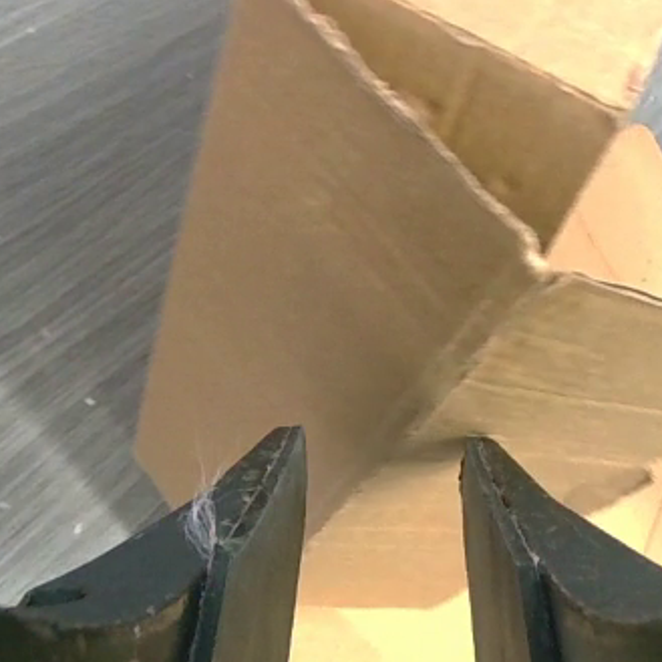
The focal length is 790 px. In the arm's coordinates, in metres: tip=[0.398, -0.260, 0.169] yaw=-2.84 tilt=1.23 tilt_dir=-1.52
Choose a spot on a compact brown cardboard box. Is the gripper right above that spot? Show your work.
Compact brown cardboard box: pixel (389, 286)
Where the gripper would land: (375, 439)
Offset right in the picture ≈ -0.013 m
Offset up in the picture ≈ 0.021 m
Picture right, in the arm's axes = (cos(yaw), sin(yaw)) = (cos(-2.84), sin(-2.84)) = (-0.955, -0.297)
Picture up, in the arm's axes = (-sin(yaw), cos(yaw)) = (0.297, -0.955)
Move = offset right × picture right + offset up × picture up = -0.013 × (-0.955, -0.297) + 0.021 × (0.297, -0.955) = (0.019, -0.016) m
Goal = tip + move = (0.398, -0.260) + (0.019, -0.016) = (0.417, -0.276) m
Distance to move = √(0.019² + (-0.016)²) = 0.025 m
Lined up (within 0.02 m)? 0.025 ≥ 0.02, so no
